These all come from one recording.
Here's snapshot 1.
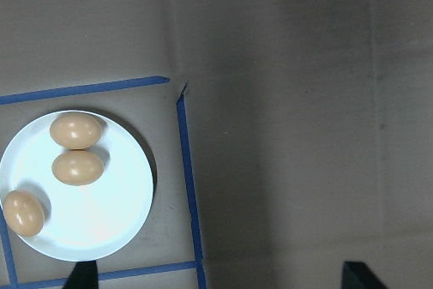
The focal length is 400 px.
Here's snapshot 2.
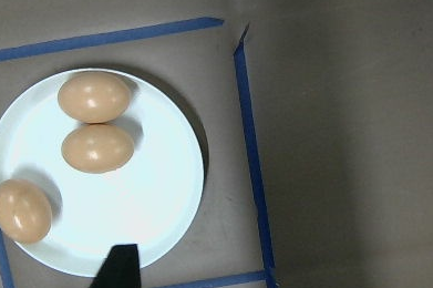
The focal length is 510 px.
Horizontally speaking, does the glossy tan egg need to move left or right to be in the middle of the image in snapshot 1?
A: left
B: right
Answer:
B
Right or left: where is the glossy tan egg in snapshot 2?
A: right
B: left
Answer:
B
